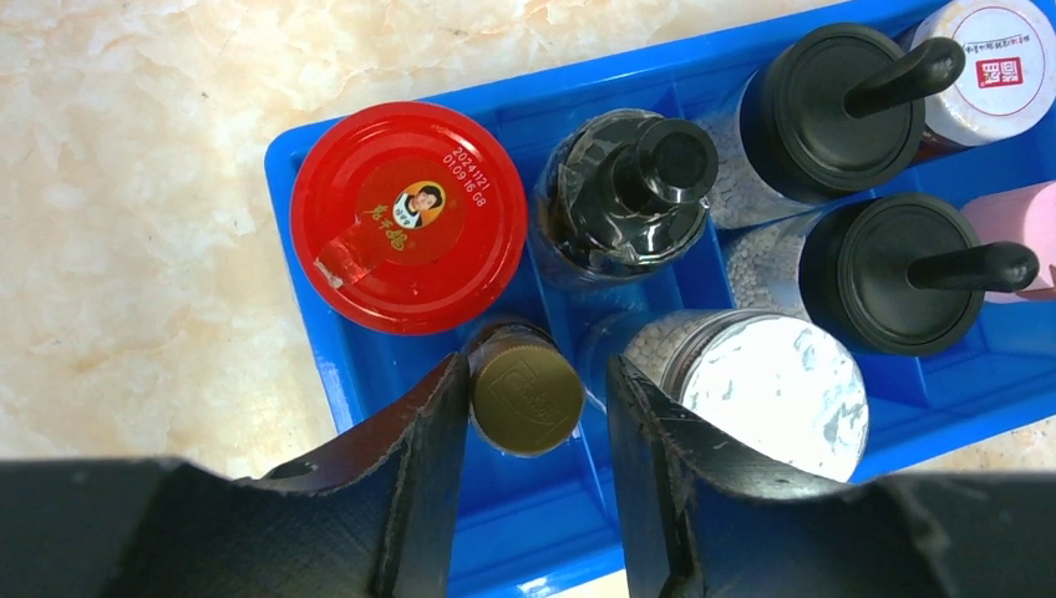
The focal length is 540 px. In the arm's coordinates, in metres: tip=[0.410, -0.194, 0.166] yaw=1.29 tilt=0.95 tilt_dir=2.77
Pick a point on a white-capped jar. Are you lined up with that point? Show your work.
White-capped jar: at (754, 368)
Spot straight below the gripper: (536, 368)
Error right in the picture ≈ 0.057 m
Error up in the picture ≈ 0.001 m
Picture right, in the arm's axes = (cos(yaw), sin(yaw)) = (cos(1.29), sin(1.29)) = (0.277, 0.961)
Picture up, in the arm's axes = (-sin(yaw), cos(yaw)) = (-0.961, 0.277)
Move = error right × picture right + error up × picture up = 0.057 × (0.277, 0.961) + 0.001 × (-0.961, 0.277) = (0.015, 0.055) m
New position = tip + move = (0.410, -0.194) + (0.015, 0.055) = (0.425, -0.139) m
Length of the move = √(0.015² + 0.055²) = 0.057 m
Lined up (within 0.02 m)? 0.057 ≥ 0.02, so no
